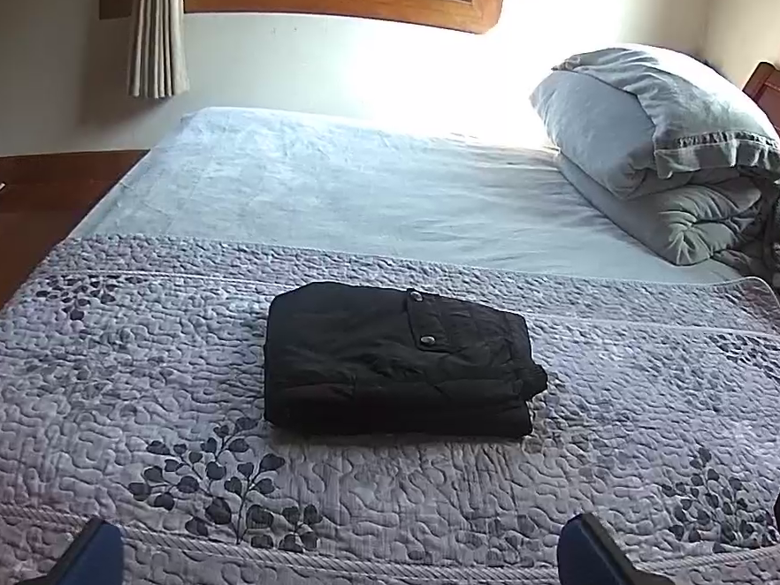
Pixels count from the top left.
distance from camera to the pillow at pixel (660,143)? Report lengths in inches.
40.4
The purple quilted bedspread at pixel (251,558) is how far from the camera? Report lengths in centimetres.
48.0
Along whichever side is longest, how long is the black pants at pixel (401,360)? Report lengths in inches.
13.3
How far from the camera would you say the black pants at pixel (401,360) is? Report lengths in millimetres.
615
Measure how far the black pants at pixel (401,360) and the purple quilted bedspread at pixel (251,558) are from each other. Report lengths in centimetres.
27.6
